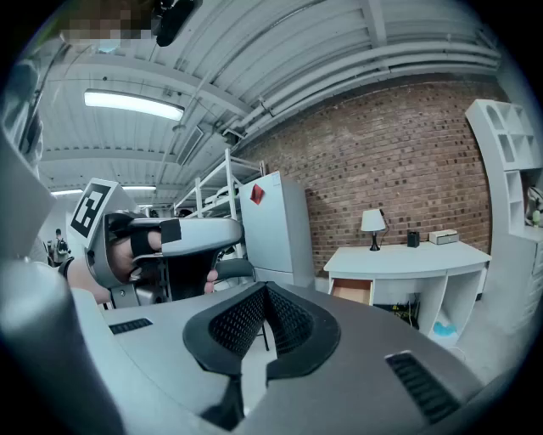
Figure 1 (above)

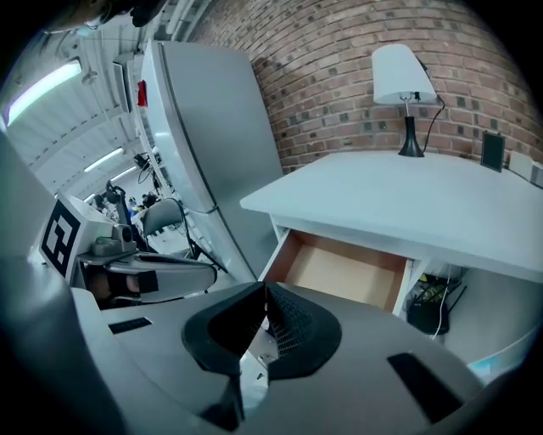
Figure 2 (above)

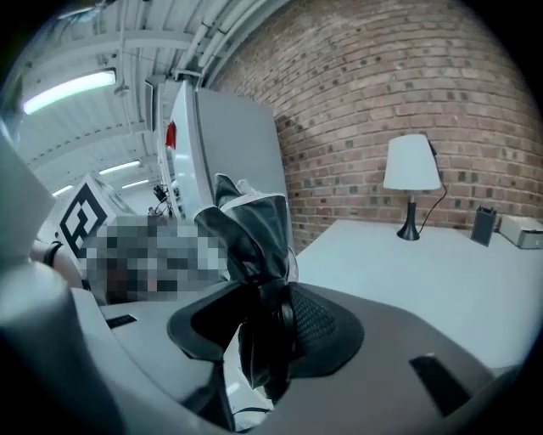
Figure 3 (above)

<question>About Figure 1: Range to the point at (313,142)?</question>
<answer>approximately 1.34m</answer>
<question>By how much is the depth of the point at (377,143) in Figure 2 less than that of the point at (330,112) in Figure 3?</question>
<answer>0.10m</answer>
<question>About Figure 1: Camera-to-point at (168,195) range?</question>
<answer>approximately 4.08m</answer>
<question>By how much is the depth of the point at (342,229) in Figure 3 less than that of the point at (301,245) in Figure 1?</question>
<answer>0.61m</answer>
